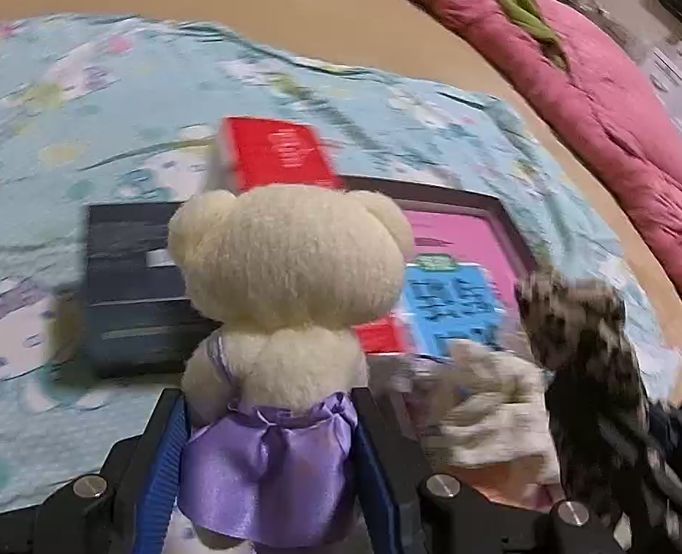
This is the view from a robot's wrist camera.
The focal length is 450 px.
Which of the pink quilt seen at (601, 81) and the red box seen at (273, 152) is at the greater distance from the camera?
The pink quilt.

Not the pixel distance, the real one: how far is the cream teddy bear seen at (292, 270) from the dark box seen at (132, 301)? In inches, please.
5 in.

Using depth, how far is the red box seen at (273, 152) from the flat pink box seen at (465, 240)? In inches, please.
9 in.

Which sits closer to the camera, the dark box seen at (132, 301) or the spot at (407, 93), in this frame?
The dark box seen at (132, 301).

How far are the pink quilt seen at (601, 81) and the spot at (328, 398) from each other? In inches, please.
44 in.

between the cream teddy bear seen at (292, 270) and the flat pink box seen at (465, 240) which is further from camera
The flat pink box.

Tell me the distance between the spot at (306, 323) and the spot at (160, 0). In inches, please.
24 in.

